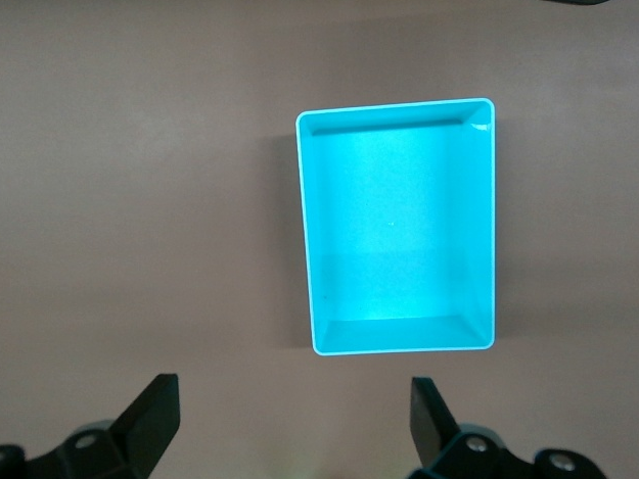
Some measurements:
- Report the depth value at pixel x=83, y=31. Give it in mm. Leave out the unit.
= 599
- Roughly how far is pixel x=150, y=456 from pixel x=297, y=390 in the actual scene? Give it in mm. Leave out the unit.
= 571
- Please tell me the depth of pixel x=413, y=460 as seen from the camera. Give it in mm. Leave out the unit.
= 672
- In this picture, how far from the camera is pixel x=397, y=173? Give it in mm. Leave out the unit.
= 599
